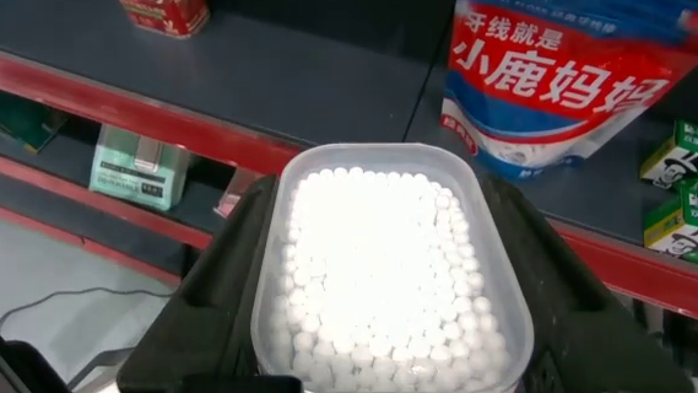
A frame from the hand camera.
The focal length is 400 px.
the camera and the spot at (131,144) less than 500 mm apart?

no

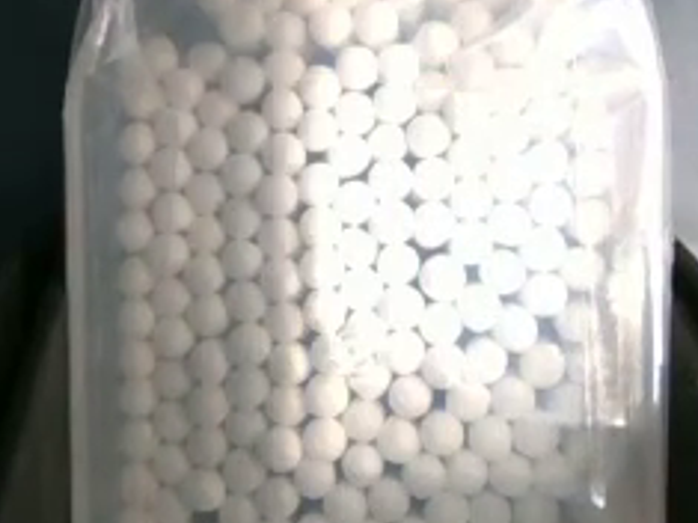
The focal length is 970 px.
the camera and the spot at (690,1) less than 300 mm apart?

yes

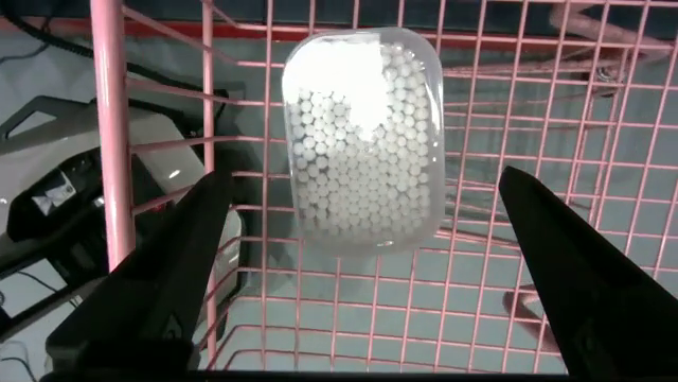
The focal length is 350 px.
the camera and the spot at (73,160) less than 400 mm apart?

no

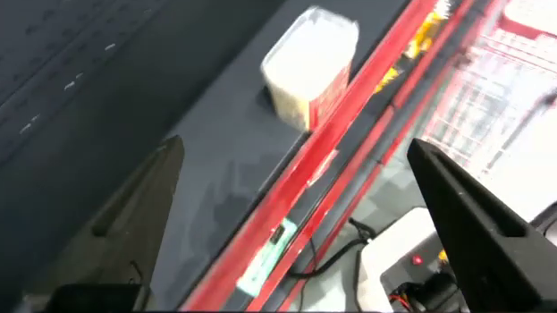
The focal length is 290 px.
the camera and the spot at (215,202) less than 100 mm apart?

no

